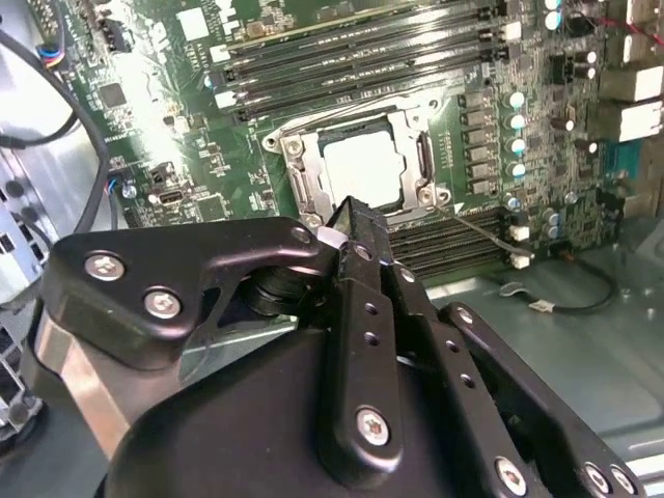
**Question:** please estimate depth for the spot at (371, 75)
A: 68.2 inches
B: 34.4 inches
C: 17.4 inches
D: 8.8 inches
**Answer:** D

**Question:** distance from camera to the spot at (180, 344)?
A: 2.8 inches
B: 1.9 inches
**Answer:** A

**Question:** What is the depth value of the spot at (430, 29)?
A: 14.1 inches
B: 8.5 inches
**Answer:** B

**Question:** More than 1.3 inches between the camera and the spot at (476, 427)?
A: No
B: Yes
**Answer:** B

